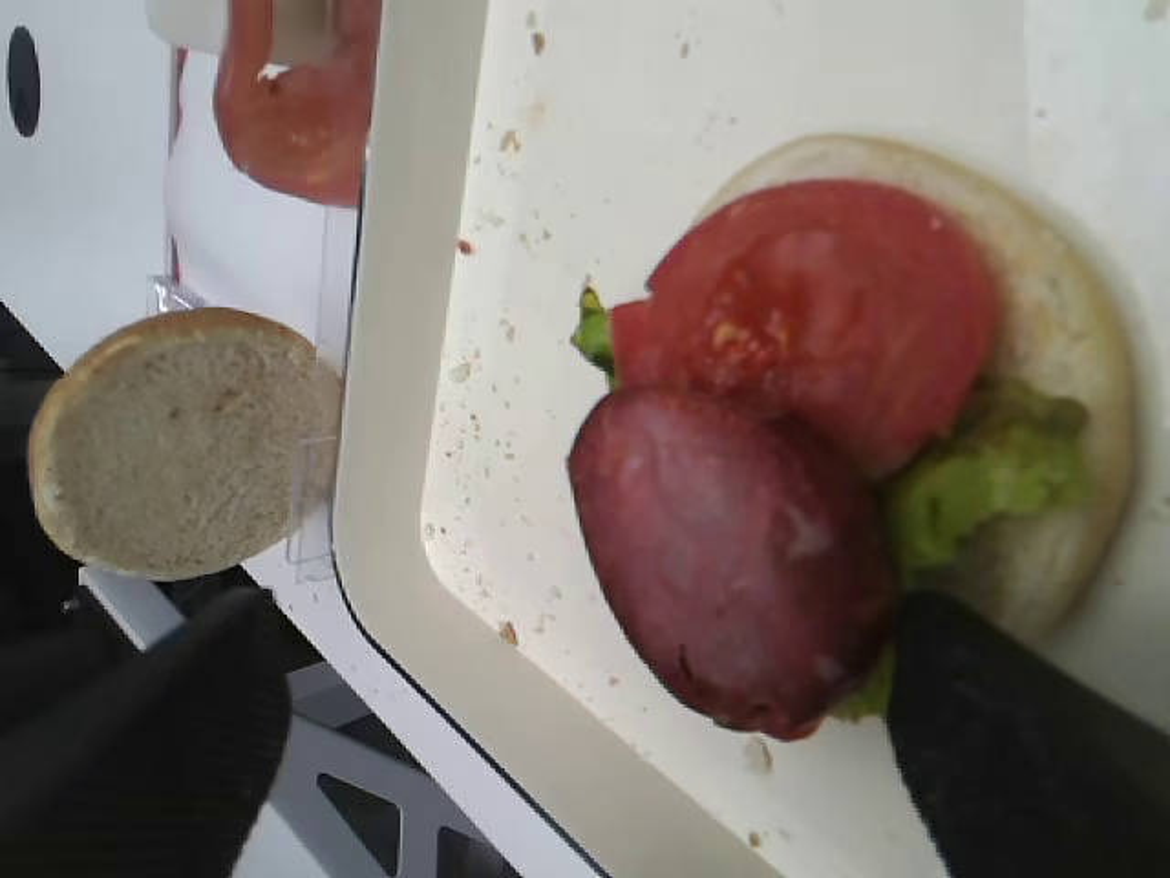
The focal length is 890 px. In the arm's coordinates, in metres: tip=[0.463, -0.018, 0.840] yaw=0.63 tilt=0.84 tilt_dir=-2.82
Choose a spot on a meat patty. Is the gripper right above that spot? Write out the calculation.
Meat patty: pixel (732, 560)
Where the gripper would land: (702, 613)
Error right in the picture ≈ 0.005 m
Error up in the picture ≈ 0.010 m
Picture right, in the arm's axes = (cos(yaw), sin(yaw)) = (cos(0.63), sin(0.63)) = (0.808, 0.589)
Picture up, in the arm's axes = (-sin(yaw), cos(yaw)) = (-0.589, 0.808)
Move = error right * picture right + error up * picture up = 0.005 * (0.808, 0.589) + 0.010 * (-0.589, 0.808) = (-0.002, 0.011) m
Goal = tip + move = (0.463, -0.018) + (-0.002, 0.011) = (0.461, -0.007) m
Distance to move = sqrt((-0.002)^2 + 0.011^2) = 0.011 m
Lined up (within 0.02 m)? 0.011 < 0.02, so yes
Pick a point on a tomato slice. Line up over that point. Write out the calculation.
Tomato slice: pixel (823, 310)
Where the gripper would land: (702, 613)
Error right in the picture ≈ 0.011 m
Error up in the picture ≈ 0.047 m
Picture right, in the arm's axes = (cos(yaw), sin(yaw)) = (cos(0.63), sin(0.63)) = (0.808, 0.589)
Picture up, in the arm's axes = (-sin(yaw), cos(yaw)) = (-0.589, 0.808)
Move = error right * picture right + error up * picture up = 0.011 * (0.808, 0.589) + 0.047 * (-0.589, 0.808) = (-0.019, 0.044) m
Goal = tip + move = (0.463, -0.018) + (-0.019, 0.044) = (0.444, 0.026) m
Distance to move = sqrt((-0.019)^2 + 0.044^2) = 0.048 m
Lined up already (within 0.02 m)? 0.048 >= 0.02, so no
